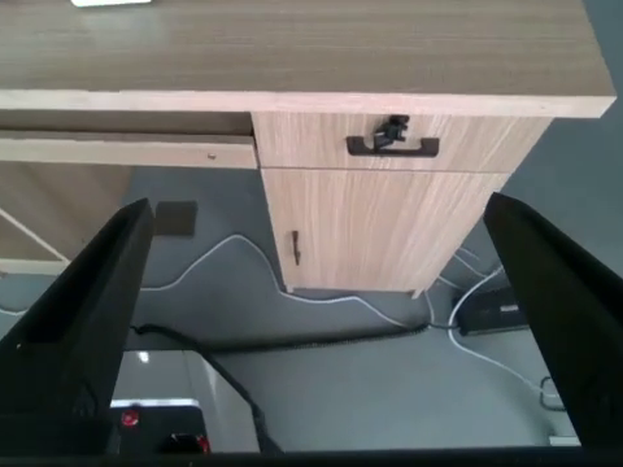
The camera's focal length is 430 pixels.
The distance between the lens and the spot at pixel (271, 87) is 41.7 cm.
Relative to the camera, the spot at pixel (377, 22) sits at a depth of 45.6 cm.
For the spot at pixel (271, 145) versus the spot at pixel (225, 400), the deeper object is the spot at pixel (225, 400).
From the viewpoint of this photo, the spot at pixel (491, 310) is 106.5 cm away.
